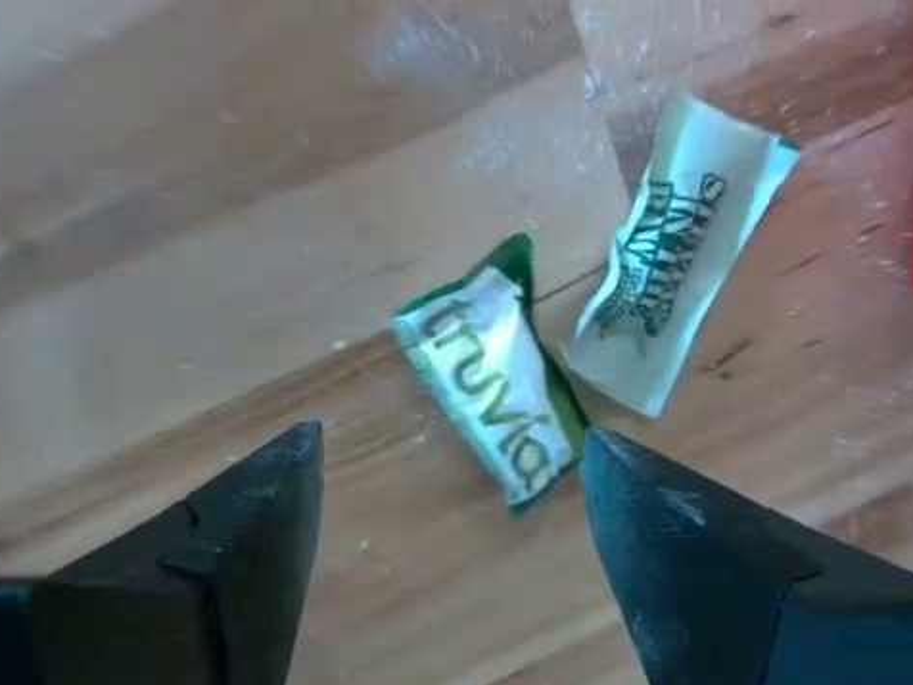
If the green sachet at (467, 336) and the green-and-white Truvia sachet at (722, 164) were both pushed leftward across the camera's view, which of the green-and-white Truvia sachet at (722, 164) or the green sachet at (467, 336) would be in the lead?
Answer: The green sachet
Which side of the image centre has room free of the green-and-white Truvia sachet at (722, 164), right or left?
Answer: Left
